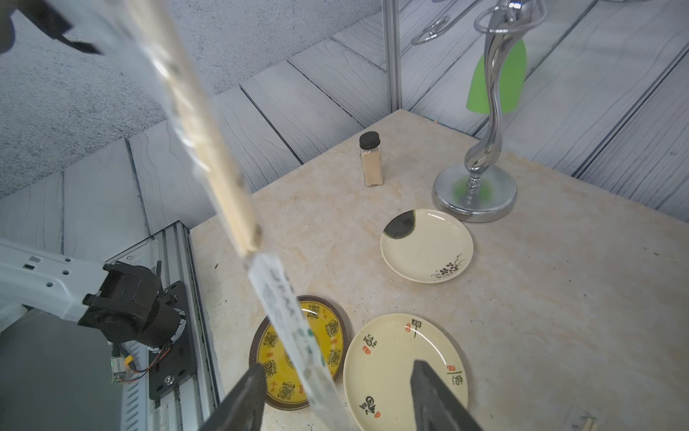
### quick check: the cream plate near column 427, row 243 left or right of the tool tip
Right for the cream plate near column 427, row 243.

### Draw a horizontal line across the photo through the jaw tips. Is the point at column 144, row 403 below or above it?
In the photo, the point at column 144, row 403 is below the jaw tips.

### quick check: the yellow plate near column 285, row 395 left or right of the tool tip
Left for the yellow plate near column 285, row 395.

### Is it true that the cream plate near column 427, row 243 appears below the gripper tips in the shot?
No.

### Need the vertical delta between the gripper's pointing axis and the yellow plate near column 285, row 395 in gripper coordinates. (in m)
Offset is 0.25 m down.

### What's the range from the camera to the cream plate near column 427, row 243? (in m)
0.43 m.

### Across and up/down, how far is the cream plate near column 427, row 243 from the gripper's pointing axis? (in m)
It's 0.15 m right and 0.12 m down.

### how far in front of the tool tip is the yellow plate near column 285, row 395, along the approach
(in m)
About 0.14 m along the axis.

